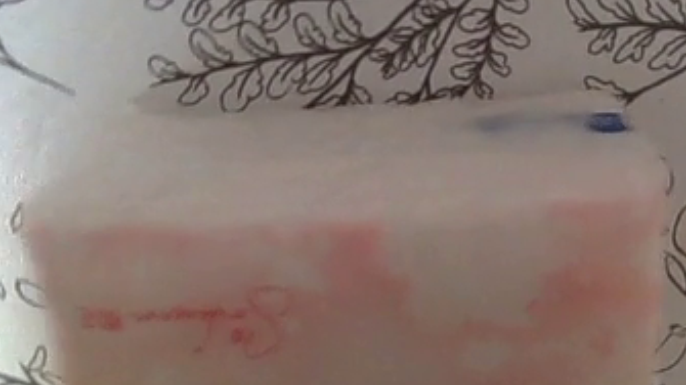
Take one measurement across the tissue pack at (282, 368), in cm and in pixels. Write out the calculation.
Actual size ≈ 4.7 cm
Opposite edges: (64, 368), (648, 368)
Size in pixels = 648 - 64 = 584 px
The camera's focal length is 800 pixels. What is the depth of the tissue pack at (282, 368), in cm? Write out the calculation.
Depth = focal length · actual size / size in pixels = 800 · 4.7 / 584 = 6.4 cm
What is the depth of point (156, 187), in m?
0.062
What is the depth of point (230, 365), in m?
0.062
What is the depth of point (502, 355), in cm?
6.3
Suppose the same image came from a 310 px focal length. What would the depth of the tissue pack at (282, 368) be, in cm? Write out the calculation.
Depth = focal length · actual size / size in pixels = 310 · 4.7 / 584 = 2.5 cm
